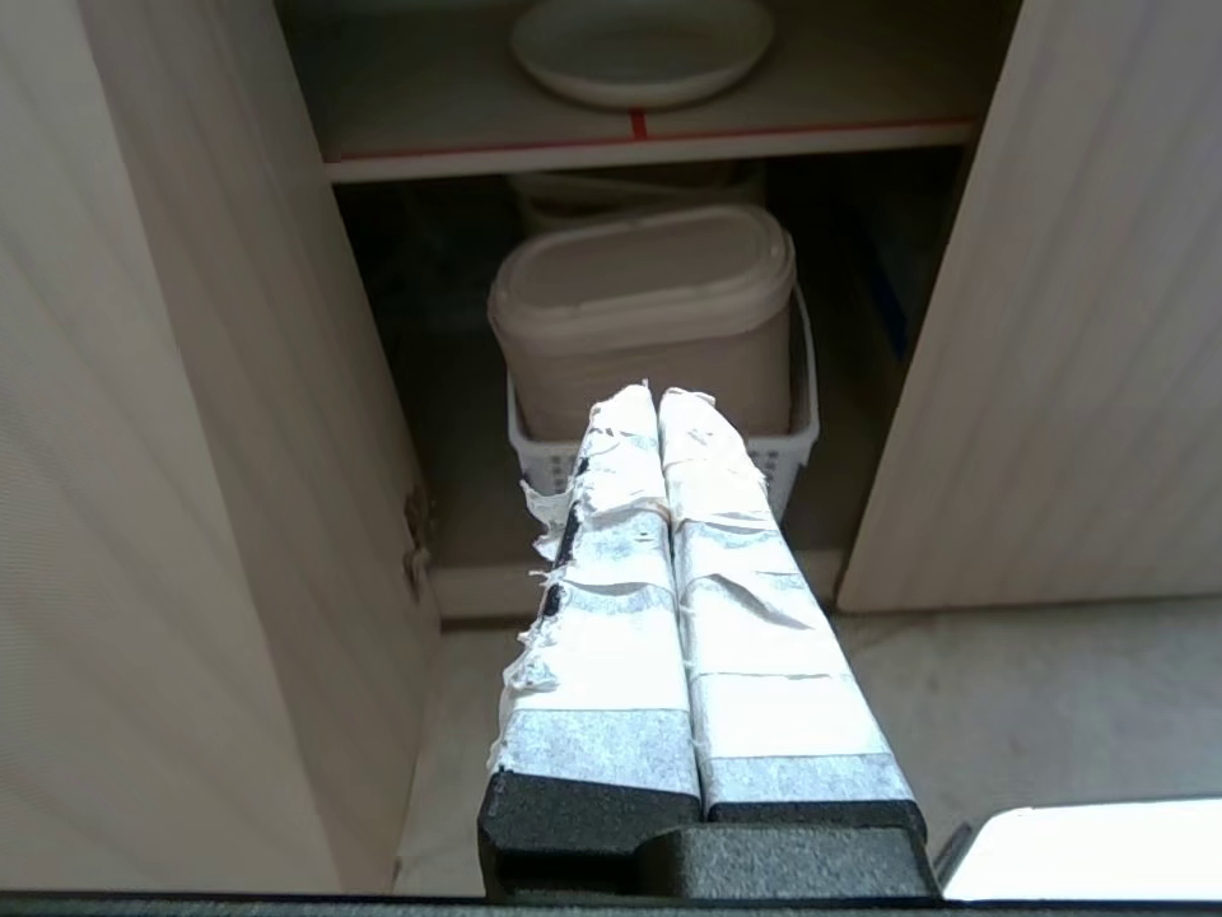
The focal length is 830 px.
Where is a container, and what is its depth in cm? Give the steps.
Pixel: (644, 297)
Edges: (493, 326), (789, 319)
Apparent span = √((789 − 493)² + (326 − 319)²) = 296 px
Real span ≈ 22.5 cm
Depth = focal length × real span / apparent span = 830 × 22.5 / 296 = 63.1 cm
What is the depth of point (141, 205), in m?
0.340
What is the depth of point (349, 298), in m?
0.594
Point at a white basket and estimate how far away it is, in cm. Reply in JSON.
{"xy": [780, 454], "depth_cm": 67.7}
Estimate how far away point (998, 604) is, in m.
0.801
